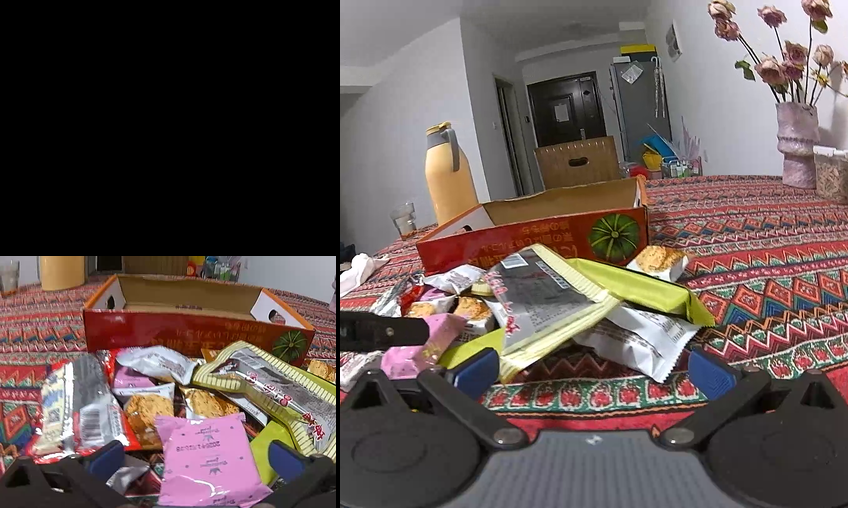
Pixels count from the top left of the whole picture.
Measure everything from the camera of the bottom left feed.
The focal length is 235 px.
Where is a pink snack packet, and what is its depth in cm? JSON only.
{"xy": [211, 461], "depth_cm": 15.0}
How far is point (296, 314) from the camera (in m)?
0.36
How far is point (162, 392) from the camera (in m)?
0.21
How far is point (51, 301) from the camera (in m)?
0.47
